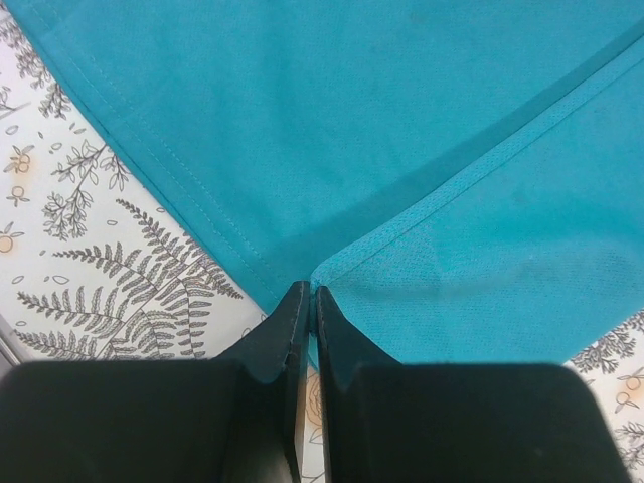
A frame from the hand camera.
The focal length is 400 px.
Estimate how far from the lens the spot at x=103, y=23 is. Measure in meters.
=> The spot at x=103, y=23 sits about 0.186 meters away.
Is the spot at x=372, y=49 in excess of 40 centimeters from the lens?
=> No
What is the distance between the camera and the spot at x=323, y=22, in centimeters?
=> About 18.6 centimeters from the camera.
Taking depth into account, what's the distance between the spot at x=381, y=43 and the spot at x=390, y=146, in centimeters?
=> Roughly 4.9 centimeters in a straight line.
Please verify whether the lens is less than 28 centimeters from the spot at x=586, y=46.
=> Yes
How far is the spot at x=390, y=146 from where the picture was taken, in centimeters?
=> The spot at x=390, y=146 sits about 19.0 centimeters away.
